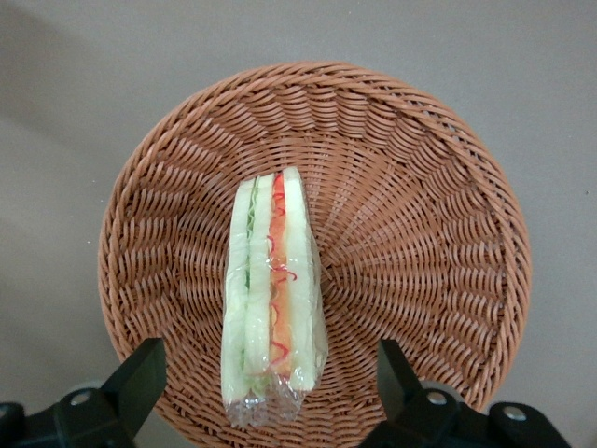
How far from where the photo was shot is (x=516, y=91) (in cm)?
26.8

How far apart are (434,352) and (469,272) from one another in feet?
0.23

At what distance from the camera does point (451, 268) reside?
0.897 ft

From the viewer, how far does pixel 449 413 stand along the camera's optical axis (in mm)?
98

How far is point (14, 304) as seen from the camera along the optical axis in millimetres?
327

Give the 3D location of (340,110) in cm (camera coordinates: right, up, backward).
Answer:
(2.7, 8.1, -24.6)

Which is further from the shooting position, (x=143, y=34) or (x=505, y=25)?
(x=143, y=34)

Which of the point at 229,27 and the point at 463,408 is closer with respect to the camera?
the point at 463,408

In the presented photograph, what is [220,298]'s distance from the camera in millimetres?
293

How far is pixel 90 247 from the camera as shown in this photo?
313mm

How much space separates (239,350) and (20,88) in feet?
0.96

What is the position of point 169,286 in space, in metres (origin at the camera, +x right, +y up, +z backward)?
(-0.108, -0.047, -0.297)

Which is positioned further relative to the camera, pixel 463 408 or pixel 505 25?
pixel 505 25

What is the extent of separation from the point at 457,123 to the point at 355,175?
0.261ft

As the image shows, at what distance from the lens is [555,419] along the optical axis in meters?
0.30

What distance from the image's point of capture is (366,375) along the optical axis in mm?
292
